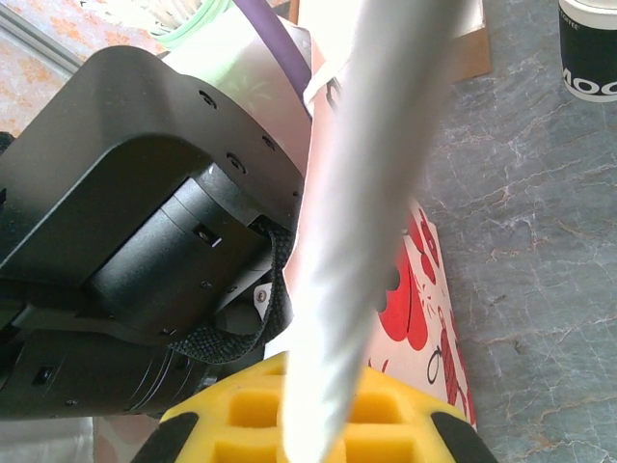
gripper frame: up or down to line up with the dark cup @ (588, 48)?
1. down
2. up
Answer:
2
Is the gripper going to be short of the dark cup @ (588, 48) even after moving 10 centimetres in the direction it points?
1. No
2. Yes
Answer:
2
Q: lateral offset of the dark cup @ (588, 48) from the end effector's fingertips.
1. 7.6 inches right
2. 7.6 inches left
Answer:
1
